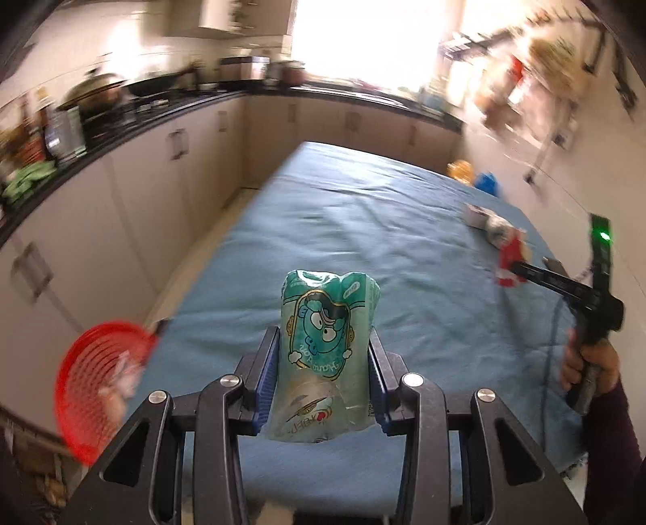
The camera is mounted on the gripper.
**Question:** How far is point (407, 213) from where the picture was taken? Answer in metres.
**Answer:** around 0.412 metres

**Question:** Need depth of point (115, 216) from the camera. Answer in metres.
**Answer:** around 0.615 metres

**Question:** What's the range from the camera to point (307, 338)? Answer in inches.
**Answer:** around 4.1 inches

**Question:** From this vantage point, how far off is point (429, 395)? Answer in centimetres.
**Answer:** around 6.7 centimetres

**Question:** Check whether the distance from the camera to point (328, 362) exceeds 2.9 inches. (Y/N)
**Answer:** Y

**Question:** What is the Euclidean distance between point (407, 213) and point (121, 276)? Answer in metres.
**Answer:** around 0.946 metres

